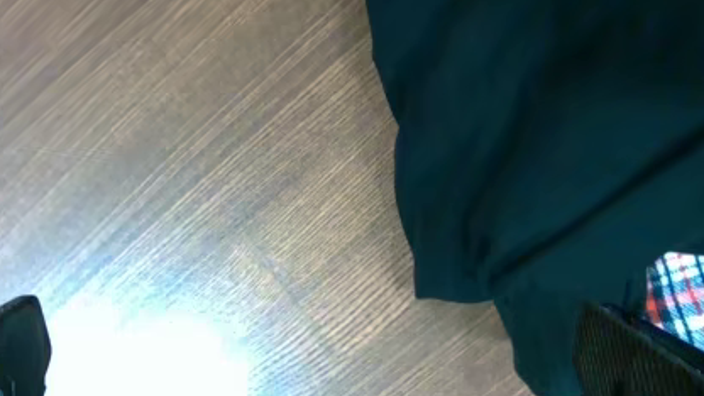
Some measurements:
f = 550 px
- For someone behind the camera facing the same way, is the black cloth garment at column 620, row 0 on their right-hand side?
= yes
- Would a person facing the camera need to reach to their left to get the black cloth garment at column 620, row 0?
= yes
